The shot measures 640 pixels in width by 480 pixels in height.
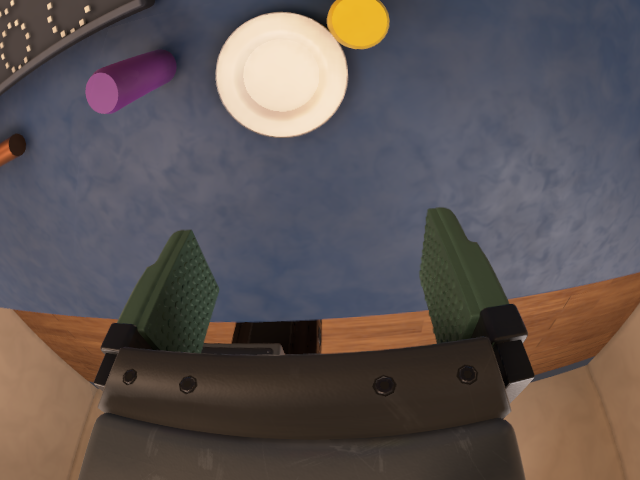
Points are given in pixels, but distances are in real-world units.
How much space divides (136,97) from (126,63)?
0.027 m

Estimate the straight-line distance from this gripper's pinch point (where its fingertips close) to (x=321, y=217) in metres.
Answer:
0.203

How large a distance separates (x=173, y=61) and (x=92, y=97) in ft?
0.292

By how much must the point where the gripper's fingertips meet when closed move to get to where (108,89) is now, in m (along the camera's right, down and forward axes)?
(-0.133, -0.103, 0.023)

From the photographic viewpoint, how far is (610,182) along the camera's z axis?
0.919 feet

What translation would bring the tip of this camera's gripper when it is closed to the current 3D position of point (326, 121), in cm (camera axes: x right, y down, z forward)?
(1.0, -11.1, 13.3)

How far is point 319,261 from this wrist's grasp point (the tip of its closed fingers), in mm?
243

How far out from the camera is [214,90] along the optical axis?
0.244 metres

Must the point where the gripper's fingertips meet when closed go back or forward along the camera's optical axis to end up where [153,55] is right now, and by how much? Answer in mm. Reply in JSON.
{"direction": "forward", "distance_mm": 63}

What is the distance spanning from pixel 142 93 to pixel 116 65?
34 mm

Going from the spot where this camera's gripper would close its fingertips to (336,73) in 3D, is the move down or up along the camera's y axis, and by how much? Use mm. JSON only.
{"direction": "up", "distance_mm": 140}

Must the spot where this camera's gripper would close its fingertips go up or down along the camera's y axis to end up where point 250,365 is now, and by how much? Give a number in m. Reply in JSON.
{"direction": "down", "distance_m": 0.022}

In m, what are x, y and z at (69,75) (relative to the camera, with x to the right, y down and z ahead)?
(-0.258, -0.169, 0.217)

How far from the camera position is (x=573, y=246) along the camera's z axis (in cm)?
35.1

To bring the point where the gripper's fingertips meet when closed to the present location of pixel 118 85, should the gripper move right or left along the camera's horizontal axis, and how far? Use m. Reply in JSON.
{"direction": "left", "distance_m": 0.125}

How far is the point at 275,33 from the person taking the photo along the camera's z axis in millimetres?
206

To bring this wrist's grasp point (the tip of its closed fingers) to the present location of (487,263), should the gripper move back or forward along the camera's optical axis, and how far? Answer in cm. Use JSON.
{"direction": "back", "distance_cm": 4.3}

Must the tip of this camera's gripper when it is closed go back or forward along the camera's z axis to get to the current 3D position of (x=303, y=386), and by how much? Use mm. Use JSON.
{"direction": "back", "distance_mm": 72}

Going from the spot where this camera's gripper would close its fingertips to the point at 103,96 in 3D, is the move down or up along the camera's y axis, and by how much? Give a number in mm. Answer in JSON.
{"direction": "up", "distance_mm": 100}

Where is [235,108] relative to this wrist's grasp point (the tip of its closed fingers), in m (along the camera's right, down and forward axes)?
(-0.069, -0.119, 0.115)
